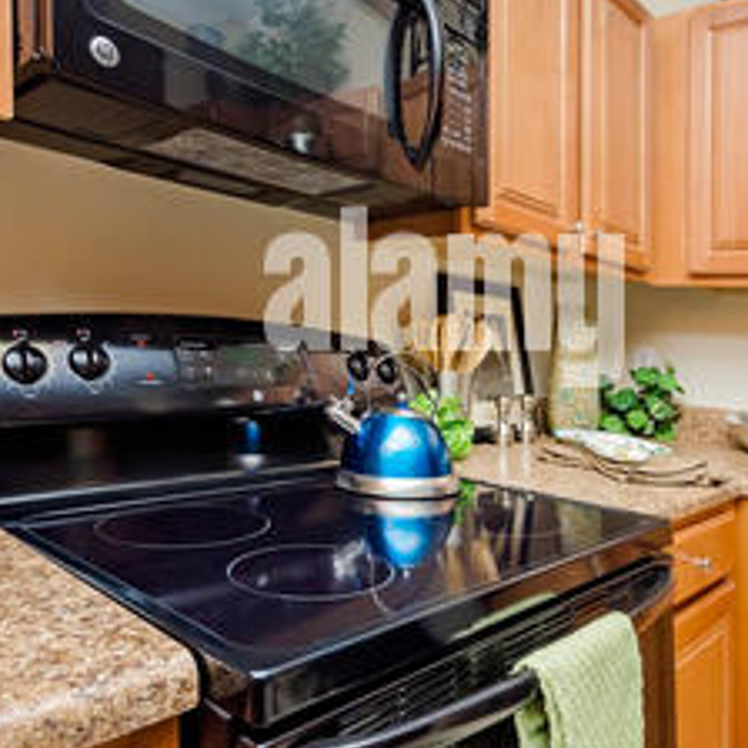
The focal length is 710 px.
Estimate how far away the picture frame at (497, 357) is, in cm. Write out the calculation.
Edges: (476, 277), (493, 400)
Real size ≈ 33.1 cm
Size in the image = √((493 − 476)² + (400 − 277)²) = 124 px
Distance = focal length × real size / size in the image = 710 × 33.1 / 124 = 189.5 cm
